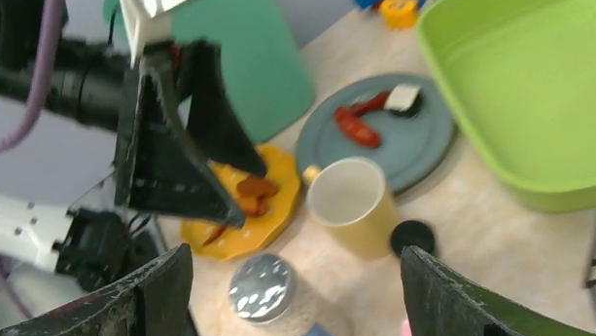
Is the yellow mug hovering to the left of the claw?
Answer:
no
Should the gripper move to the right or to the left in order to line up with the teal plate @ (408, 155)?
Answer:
right
